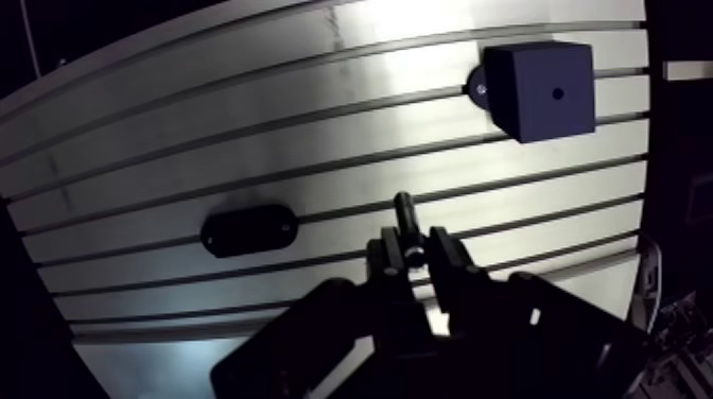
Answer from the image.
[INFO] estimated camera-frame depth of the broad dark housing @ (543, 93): 28.2cm
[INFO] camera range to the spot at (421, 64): 34.3cm
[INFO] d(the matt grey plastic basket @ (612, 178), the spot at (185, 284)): no matt grey plastic basket in this image
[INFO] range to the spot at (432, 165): 38.3cm
